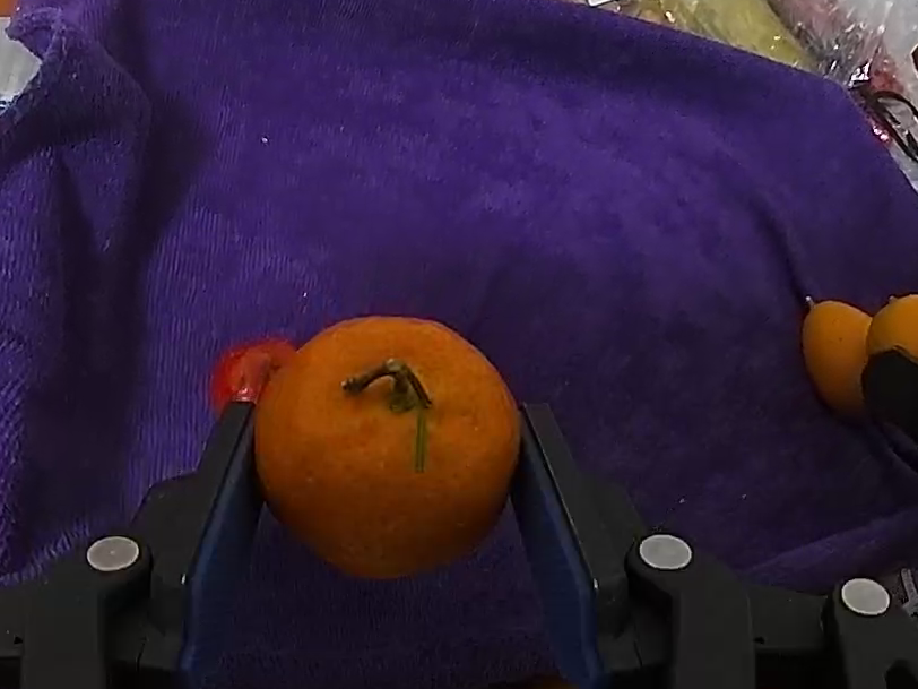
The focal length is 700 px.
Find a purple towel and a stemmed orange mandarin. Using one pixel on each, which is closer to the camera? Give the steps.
Purple towel: pixel (456, 195), depth ~ 21.1 cm
Stemmed orange mandarin: pixel (388, 444), depth ~ 9.5 cm
Comparison: 9.5 < 21.1
Closer: stemmed orange mandarin
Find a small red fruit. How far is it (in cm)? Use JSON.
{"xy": [247, 370], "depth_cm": 13.9}
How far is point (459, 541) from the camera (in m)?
0.098
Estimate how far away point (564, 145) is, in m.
0.242
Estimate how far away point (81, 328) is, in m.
0.134
